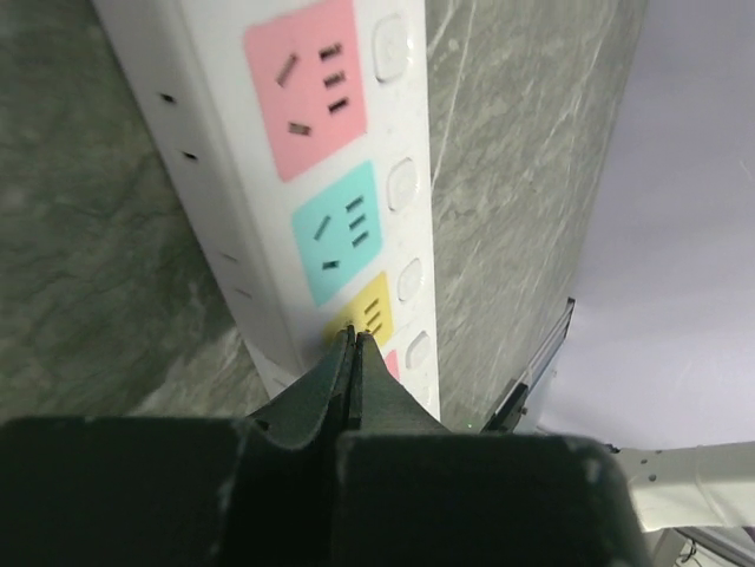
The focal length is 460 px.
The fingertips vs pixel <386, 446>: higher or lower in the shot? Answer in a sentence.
The fingertips are higher in the shot.
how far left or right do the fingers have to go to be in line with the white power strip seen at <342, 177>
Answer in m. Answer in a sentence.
To line the gripper up with the white power strip seen at <342, 177>, it needs to move 0.003 m left.
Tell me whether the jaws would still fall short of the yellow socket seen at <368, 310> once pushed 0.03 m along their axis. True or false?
false
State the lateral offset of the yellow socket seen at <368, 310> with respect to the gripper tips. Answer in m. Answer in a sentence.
Seen from the wrist camera, the yellow socket seen at <368, 310> is offset from the fingertips by 0.003 m right.
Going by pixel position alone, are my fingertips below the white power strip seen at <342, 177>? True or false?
True.
